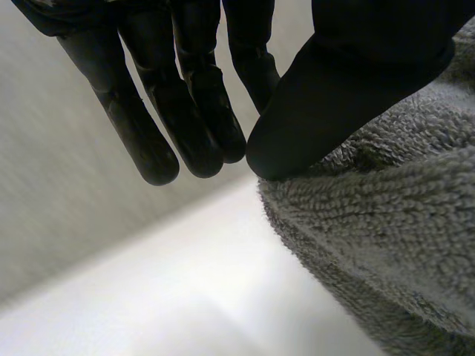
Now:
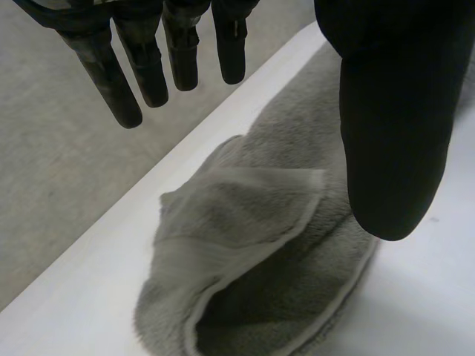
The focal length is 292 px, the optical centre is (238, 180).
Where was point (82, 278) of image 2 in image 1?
[47, 334]
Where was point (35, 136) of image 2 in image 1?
[61, 176]
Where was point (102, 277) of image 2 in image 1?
[64, 343]
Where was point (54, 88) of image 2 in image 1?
[93, 138]
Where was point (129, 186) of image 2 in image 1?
[129, 241]
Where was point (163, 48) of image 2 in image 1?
hidden
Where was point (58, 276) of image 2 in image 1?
[27, 318]
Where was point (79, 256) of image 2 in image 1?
[55, 303]
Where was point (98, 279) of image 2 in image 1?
[59, 344]
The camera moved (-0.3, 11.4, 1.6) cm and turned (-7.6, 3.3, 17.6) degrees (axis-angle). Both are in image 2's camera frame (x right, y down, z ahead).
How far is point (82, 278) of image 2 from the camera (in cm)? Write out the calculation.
Match in image 1: (47, 334)
Lens distortion: small
Corrected for the turn = (47, 334) rotated by (7.6, -3.3, -17.6) degrees = (86, 342)
Disparity in y = 342 - 278 = 64 px
Pixels from centre = 342 - 180 = 162 px
Depth = (focal length * move down - pixels from centre * move ahead) / disparity = (292 * 11.4 - 162 * 1.6) / 64 = (3328.8 - 259.2) / 64 = 3069.6 / 64 = 48.0 cm
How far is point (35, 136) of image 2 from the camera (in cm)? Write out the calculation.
Match in image 1: (61, 176)
Lens distortion: small
Corrected for the turn = (61, 176) rotated by (7.6, -3.3, -17.6) degrees = (39, 195)
Disparity in y = 195 - 136 = 59 px
Pixels from centre = 195 - 180 = 15 px
Depth = (focal length * move down - pixels from centre * move ahead) / disparity = (292 * 11.4 - 15 * 1.6) / 59 = (3328.8 - 24) / 59 = 3304.8 / 59 = 56.0 cm
